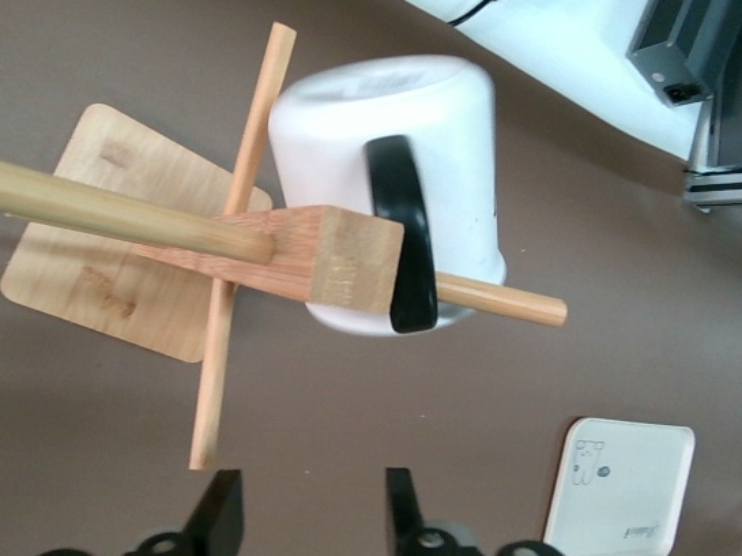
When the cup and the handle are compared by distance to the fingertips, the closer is the handle.
